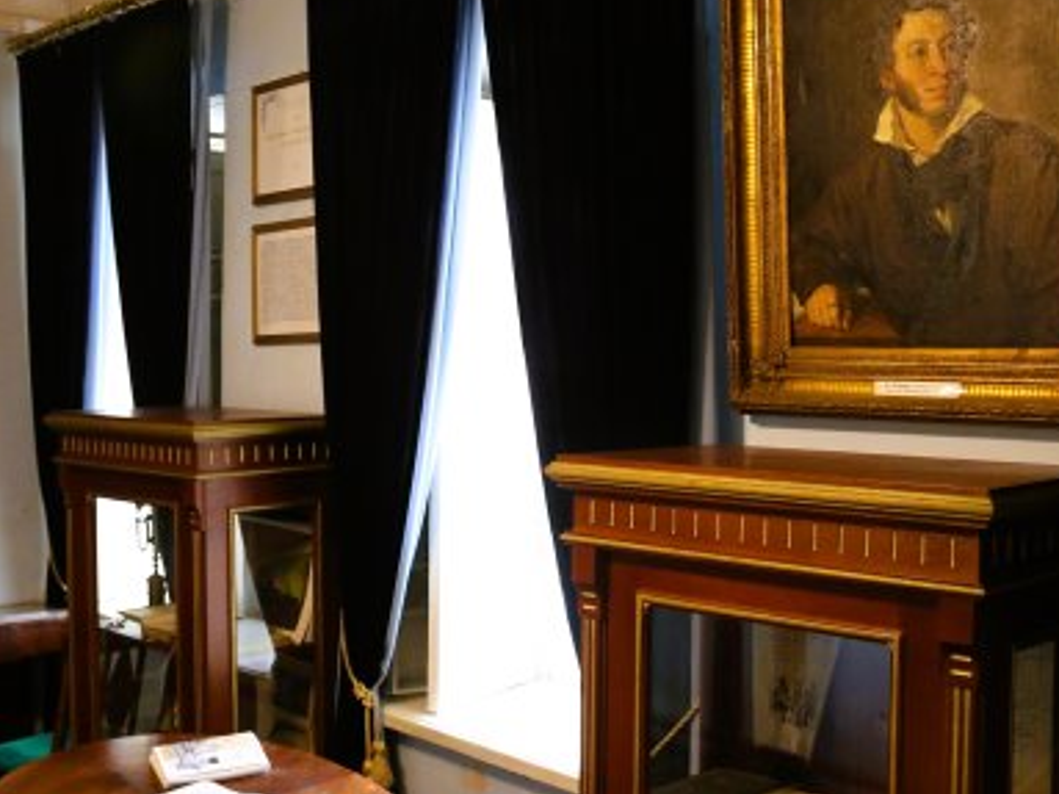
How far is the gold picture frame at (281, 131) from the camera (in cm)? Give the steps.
Opposite edges: (281, 77), (281, 203)
Actual size ≈ 30.7 cm
Apparent size = 203 - 77 = 126 px
Focal length ≈ 1340 px
Distance from the camera = focal length * actual size / apparent size = 1340 * 30.7 / 126 = 326.5 cm
